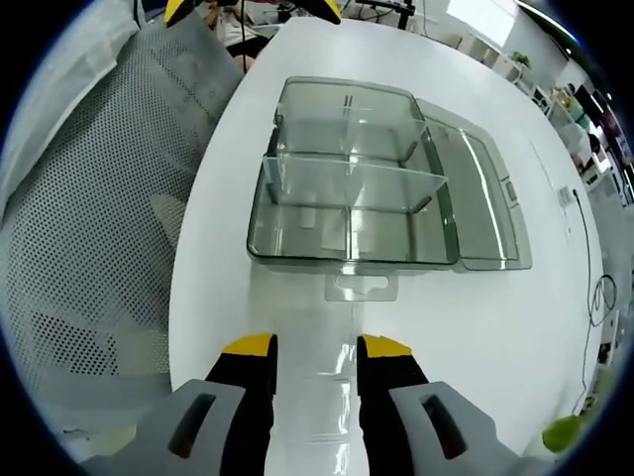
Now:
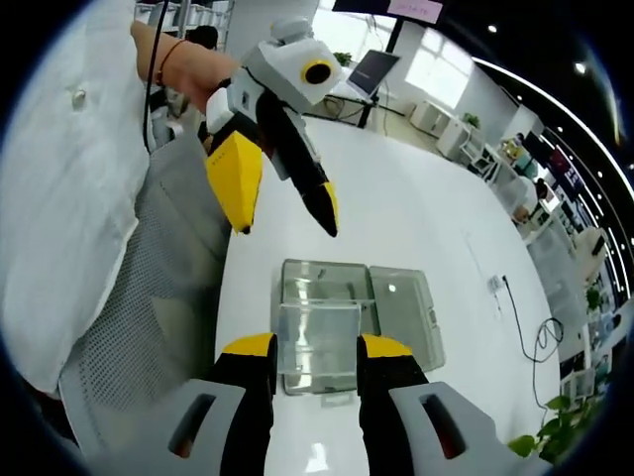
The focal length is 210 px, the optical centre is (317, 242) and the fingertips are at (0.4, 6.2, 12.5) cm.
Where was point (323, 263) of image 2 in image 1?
[347, 83]
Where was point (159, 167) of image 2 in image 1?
[149, 34]
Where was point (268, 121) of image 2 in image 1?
out of view
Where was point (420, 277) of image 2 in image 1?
[487, 140]
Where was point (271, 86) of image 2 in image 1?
out of view
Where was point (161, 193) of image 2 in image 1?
[151, 58]
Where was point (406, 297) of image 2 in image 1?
[471, 154]
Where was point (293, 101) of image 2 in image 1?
out of view
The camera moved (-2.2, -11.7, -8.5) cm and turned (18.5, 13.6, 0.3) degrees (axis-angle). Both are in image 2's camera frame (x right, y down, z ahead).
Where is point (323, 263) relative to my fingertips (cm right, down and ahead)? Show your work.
In image 1: (347, 83)
Lens distortion: too large to triangulate
Depth by eye: about 27.4 cm
Right of the camera = (x - centre x) * depth / focal length = (323 - 317) * 27.4 / 210 = 0.8 cm
Down from the camera = (y - centre y) * depth / focal length = (263 - 242) * 27.4 / 210 = 2.7 cm
Offset = (right, down, depth) - fingertips = (0.8, 2.7, 27.4) - (0.4, 6.2, 12.5) = (0.4, -3.5, 14.9) cm
Is that point where the fingertips would close? no
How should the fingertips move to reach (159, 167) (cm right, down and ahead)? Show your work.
In image 1: (149, 34)
Lens distortion: too large to triangulate
Depth by eye: about 18.8 cm
Right of the camera: about -19.0 cm
Down from the camera: about -9.1 cm
Offset = (right, down, depth) - fingertips = (-19.0, -9.1, 18.8) - (0.4, 6.2, 12.5) = (-19.4, -15.3, 6.3) cm
Is that point where the fingertips would close? no
